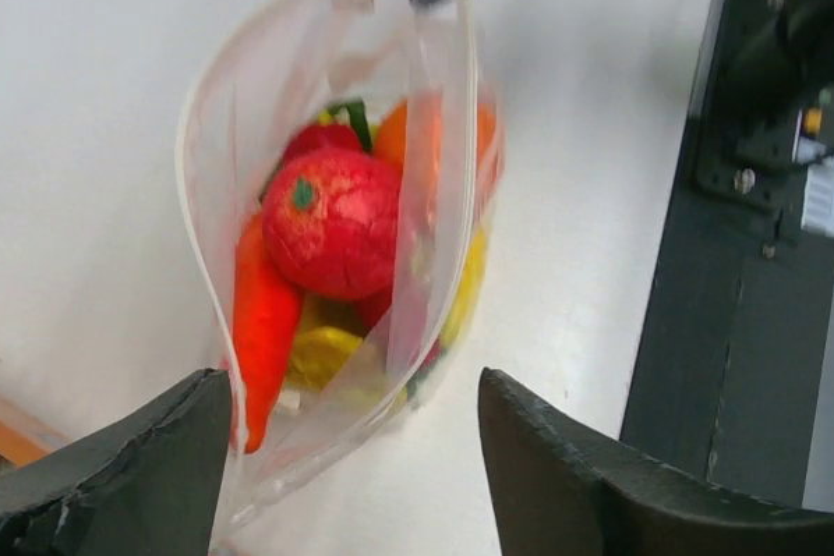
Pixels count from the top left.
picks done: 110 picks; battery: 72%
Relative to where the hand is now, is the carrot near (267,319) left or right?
Left.
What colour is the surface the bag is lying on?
The surface is white.
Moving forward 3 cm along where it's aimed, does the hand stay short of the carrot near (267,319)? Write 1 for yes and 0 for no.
1
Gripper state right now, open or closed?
The gripper is open.
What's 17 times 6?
17 times 6 is 102.
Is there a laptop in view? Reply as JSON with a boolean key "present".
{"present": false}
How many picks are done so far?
110 picks
